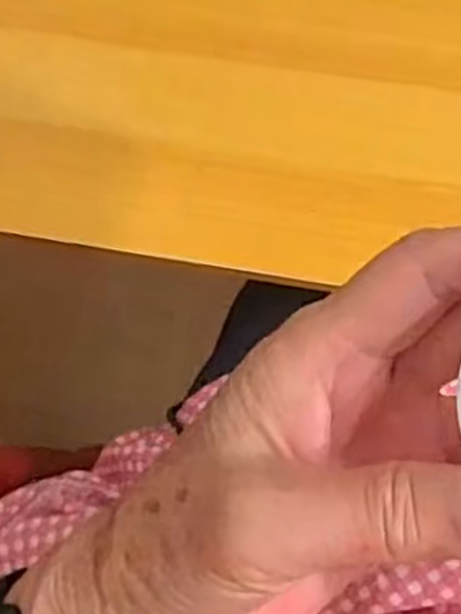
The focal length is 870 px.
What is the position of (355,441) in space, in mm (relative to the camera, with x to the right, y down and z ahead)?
(32, 34, 221)

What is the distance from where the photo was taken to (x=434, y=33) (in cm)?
39.6

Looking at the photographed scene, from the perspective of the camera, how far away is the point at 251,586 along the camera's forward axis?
0.19 m

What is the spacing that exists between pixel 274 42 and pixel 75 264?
0.60 meters

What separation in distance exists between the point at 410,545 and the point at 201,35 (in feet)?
0.98

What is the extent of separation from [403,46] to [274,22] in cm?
6.4

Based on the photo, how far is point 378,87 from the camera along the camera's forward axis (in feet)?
1.30

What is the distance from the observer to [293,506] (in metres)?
0.19

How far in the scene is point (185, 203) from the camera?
1.297 feet

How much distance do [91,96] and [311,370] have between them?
0.26 m

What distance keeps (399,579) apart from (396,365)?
0.14m

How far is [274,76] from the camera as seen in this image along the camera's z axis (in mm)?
408

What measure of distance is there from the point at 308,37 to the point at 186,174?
0.09m

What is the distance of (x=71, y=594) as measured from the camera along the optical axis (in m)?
0.23

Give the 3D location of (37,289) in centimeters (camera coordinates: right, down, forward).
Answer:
(-21.0, -2.1, 98.4)

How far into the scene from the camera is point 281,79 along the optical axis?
16.03 inches

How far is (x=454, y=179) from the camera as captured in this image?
1.260 ft

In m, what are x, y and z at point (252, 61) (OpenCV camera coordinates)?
(0.011, -0.118, 0.412)
